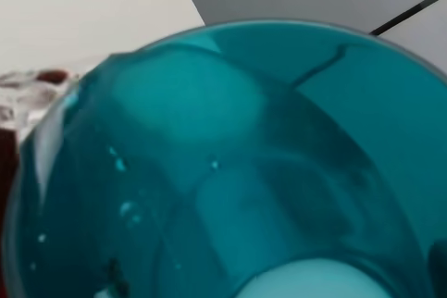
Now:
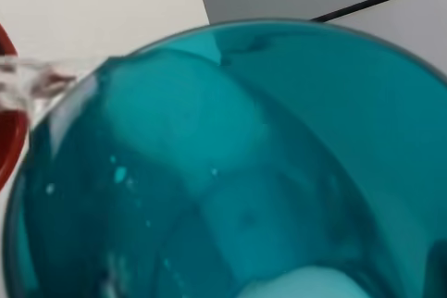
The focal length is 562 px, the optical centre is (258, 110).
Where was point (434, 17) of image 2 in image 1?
out of view
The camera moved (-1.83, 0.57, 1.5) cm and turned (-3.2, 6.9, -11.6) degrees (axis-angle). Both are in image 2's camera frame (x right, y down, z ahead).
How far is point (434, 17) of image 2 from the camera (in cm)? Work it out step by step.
In image 1: out of view, so can't triangulate
Estimated depth ≈ 38.2 cm
